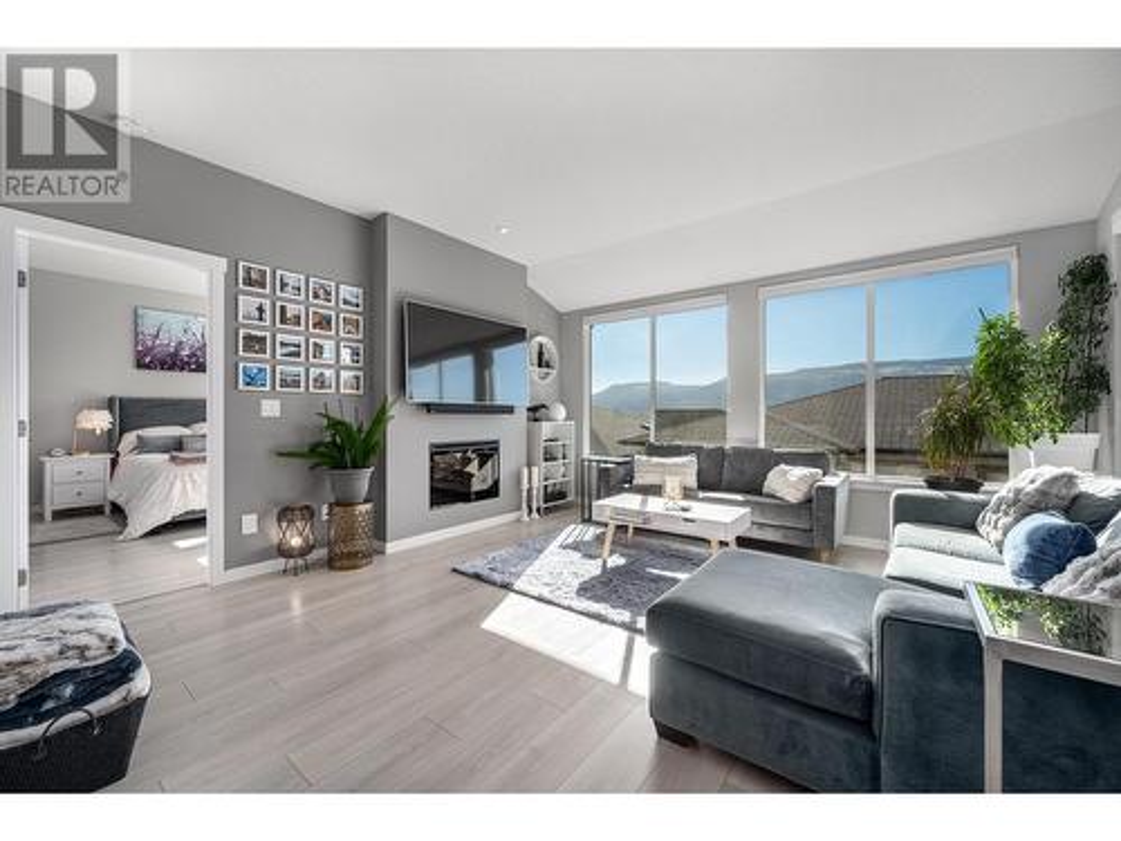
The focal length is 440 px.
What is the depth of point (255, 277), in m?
2.96
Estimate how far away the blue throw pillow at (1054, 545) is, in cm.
152.5
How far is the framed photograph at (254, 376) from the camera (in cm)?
295.5
